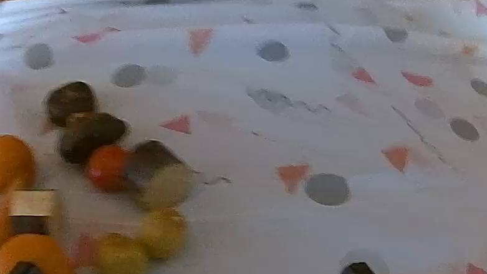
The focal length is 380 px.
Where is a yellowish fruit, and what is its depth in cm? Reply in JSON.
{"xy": [162, 234], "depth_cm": 19.4}
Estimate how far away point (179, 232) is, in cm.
19.8
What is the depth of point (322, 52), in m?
0.355
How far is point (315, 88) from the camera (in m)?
0.320
